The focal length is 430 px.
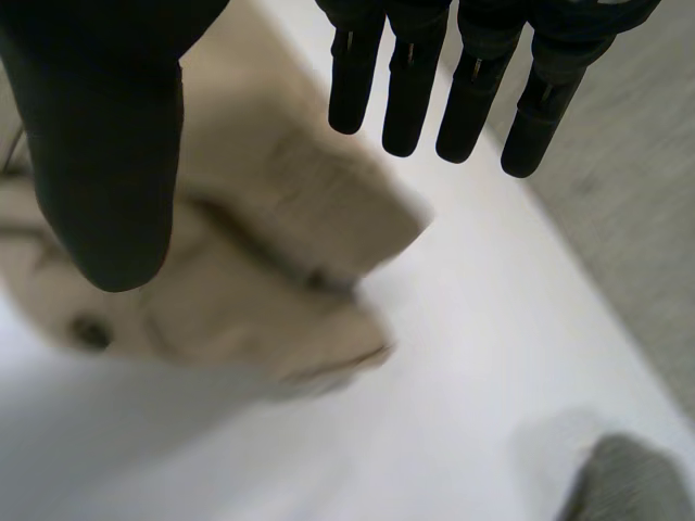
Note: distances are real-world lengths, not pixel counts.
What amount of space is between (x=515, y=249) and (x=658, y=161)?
230mm

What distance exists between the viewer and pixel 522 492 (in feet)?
1.02

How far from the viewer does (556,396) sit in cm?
40.7

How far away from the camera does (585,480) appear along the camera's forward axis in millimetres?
359

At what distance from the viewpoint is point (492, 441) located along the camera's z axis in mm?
321

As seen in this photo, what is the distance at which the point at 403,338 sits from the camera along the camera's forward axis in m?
0.32

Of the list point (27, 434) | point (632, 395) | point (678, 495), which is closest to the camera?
point (27, 434)

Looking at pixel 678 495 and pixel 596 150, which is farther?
pixel 596 150

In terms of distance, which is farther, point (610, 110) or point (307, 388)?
point (610, 110)

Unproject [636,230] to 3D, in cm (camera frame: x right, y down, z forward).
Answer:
(40.7, -3.7, 58.9)

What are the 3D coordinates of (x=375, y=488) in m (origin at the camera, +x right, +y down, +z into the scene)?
(0.018, 0.133, 0.243)

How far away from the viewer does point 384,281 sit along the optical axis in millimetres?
343

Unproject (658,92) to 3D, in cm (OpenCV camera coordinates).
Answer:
(40.2, -21.0, 54.0)

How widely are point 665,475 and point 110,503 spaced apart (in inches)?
18.28

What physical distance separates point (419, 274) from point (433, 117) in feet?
0.99

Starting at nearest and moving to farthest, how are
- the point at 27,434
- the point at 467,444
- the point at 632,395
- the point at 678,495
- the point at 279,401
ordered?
the point at 27,434
the point at 279,401
the point at 467,444
the point at 678,495
the point at 632,395

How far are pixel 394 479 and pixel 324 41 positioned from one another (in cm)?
47.6

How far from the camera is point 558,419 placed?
1.280 ft

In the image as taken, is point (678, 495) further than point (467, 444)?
Yes

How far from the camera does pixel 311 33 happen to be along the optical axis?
19.96 inches

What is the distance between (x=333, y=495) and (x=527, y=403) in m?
0.22

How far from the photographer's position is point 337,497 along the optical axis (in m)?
0.23

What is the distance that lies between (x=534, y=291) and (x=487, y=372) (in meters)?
0.19
